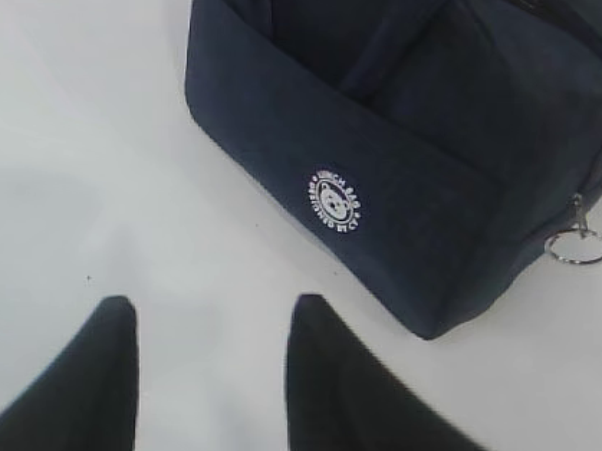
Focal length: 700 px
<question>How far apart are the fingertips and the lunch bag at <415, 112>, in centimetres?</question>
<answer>21.7 centimeters</answer>
